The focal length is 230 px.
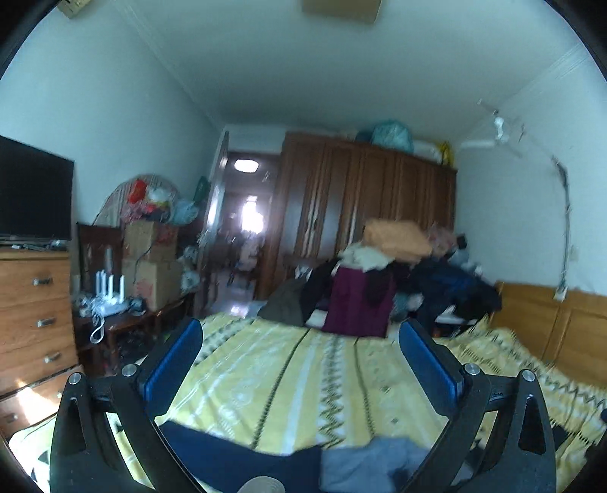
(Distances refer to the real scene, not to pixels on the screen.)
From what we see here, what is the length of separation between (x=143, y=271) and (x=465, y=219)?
3073mm

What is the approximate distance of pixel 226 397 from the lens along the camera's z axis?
604 millimetres

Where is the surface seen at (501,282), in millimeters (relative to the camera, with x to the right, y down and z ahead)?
(1611, 209, 1356)

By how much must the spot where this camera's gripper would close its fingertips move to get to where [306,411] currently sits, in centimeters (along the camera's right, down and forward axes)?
(2.4, 45.7, 50.2)

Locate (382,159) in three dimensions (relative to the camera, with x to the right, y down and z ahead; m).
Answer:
(0.928, -1.068, 2.344)

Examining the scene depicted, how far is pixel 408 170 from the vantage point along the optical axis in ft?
7.66

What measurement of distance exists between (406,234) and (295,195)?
1.17m

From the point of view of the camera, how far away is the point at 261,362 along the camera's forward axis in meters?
0.90

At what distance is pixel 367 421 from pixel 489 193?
7.198 feet

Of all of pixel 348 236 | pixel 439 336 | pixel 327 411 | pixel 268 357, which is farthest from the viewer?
pixel 348 236

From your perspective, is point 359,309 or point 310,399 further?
point 359,309

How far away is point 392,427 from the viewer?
22.60 inches

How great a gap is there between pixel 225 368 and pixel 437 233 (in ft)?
7.43

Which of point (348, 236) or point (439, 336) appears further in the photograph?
point (348, 236)

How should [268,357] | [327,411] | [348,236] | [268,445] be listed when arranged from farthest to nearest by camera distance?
[348,236] > [268,357] > [327,411] > [268,445]

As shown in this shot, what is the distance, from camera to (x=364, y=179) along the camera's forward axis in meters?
2.35

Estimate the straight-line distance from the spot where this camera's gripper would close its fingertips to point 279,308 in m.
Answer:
1.83

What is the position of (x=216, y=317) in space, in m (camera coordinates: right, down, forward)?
(-0.501, 0.374, 1.334)

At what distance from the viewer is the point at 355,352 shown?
49.52 inches

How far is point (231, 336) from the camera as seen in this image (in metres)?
1.10

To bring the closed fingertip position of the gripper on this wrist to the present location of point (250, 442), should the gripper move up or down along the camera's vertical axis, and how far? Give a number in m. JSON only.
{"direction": "down", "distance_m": 0.425}

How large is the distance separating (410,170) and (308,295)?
70.82 inches

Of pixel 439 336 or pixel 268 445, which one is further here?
pixel 439 336

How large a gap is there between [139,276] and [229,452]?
1.58m

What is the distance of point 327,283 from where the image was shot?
1832 mm

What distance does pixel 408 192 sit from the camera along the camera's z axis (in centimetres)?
234.6

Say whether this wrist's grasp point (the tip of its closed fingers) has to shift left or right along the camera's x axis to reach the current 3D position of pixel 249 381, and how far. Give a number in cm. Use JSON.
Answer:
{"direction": "left", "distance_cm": 17.3}
